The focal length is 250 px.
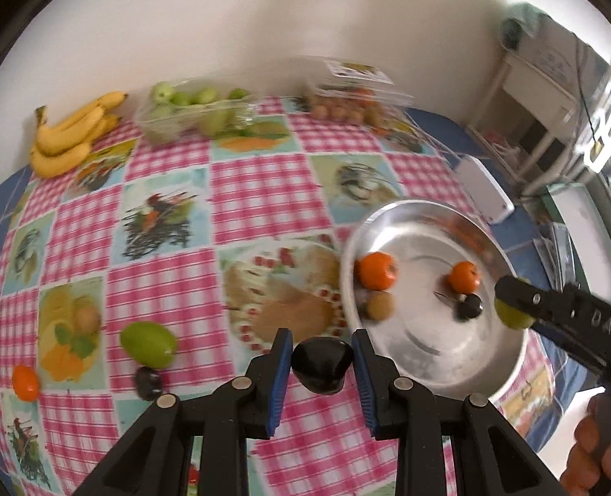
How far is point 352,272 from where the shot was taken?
0.673 ft

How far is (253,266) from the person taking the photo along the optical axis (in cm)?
23.0

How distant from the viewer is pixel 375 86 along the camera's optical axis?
32.6 centimetres

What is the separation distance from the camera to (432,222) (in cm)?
27.6

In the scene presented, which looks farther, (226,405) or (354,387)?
(354,387)

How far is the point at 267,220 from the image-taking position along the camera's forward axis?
0.260 meters

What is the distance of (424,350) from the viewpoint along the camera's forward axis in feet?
0.677

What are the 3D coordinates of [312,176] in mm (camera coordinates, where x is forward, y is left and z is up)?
(302, -8, 88)

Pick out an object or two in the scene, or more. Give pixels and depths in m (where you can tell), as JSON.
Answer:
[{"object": "orange", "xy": [25, 382]}, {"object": "small brown fruit", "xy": [379, 304], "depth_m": 0.205}, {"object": "desk", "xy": [257, 193], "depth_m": 0.276}, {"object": "dark plum", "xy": [148, 383], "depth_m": 0.143}]

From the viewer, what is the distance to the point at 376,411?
6.1cm

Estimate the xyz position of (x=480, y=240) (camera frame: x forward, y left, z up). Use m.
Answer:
(0.262, -0.218, 0.014)

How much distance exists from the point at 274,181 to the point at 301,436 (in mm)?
262

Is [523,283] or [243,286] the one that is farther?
[243,286]

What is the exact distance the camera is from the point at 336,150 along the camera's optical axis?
0.336 m

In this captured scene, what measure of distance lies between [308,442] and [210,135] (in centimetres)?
37.8

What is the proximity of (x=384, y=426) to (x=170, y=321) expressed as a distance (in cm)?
19.5

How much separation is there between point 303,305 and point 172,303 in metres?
0.118

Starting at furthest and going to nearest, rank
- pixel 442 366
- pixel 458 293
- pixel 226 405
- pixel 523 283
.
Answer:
1. pixel 458 293
2. pixel 442 366
3. pixel 523 283
4. pixel 226 405
